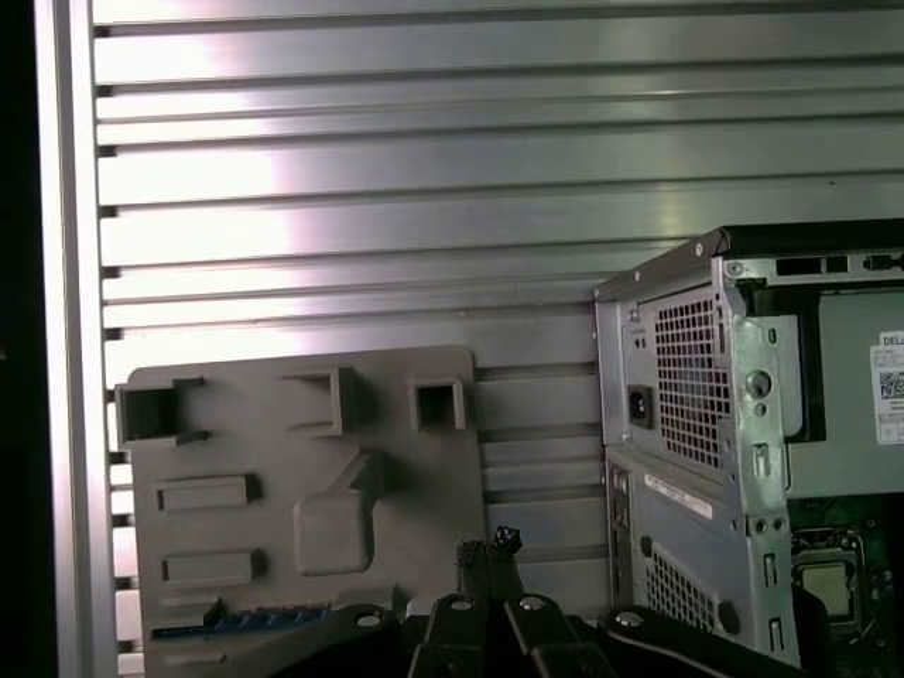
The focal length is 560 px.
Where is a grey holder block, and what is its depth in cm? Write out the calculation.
Pixel: (334, 519)
Opposite edges: (294, 513), (372, 513)
Size in pixels = 372 − 294 = 78 px
Real size ≈ 3.0 cm
Distance = focal length × real size / size in pixels = 560 × 3.0 / 78 = 21.5 cm
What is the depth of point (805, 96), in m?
0.37
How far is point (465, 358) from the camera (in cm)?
35.7
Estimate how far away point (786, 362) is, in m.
0.20
